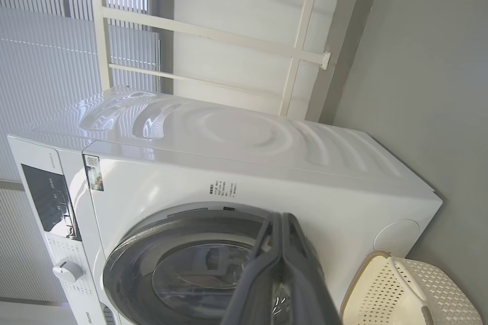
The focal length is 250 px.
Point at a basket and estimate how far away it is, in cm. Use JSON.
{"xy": [411, 318], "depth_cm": 57.7}
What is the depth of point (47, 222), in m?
0.443
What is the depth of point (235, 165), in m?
0.436
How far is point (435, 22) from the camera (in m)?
0.577
